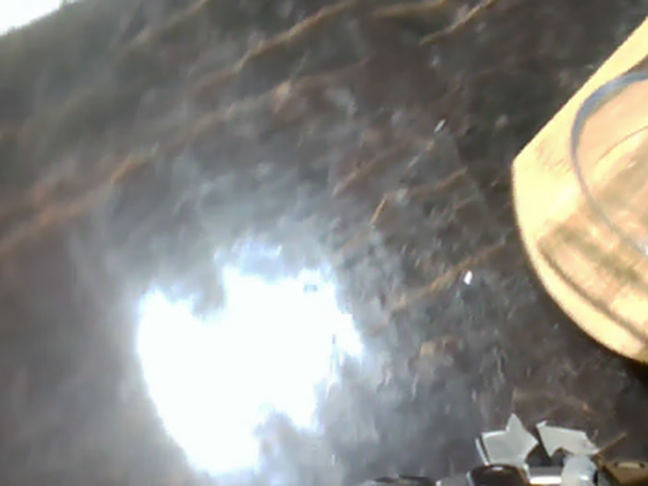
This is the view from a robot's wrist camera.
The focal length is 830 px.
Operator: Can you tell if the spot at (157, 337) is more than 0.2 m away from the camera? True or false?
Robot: True.
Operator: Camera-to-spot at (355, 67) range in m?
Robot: Close to 0.425 m.
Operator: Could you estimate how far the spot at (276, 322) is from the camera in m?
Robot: Roughly 0.394 m.
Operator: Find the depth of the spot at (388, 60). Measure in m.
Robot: Estimated at 0.426 m.
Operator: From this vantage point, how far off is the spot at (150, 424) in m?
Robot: It's 0.383 m away.
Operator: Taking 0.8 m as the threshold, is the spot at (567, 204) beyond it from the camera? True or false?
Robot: False.
